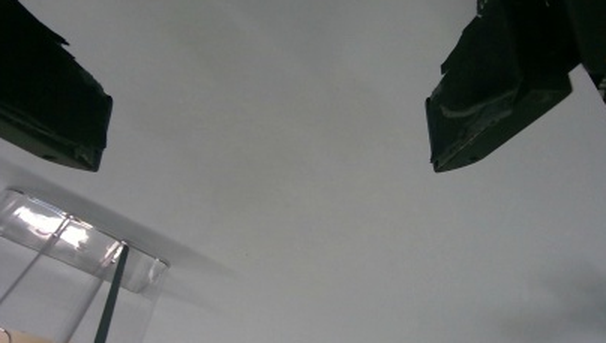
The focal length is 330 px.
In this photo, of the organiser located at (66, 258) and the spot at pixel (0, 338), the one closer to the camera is the spot at pixel (0, 338).
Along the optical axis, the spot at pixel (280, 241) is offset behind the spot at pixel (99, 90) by 180 mm.
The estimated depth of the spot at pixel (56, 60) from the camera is 73 mm.
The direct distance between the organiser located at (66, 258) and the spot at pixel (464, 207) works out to 294 mm.
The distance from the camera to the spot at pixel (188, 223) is 250 mm.
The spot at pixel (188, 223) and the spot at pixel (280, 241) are 74 mm apart.
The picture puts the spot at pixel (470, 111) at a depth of 69 mm.
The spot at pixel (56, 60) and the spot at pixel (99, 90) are 13 mm apart.
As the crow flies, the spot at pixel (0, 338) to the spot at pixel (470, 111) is 255 mm.
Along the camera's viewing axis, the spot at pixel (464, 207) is 251 mm out.
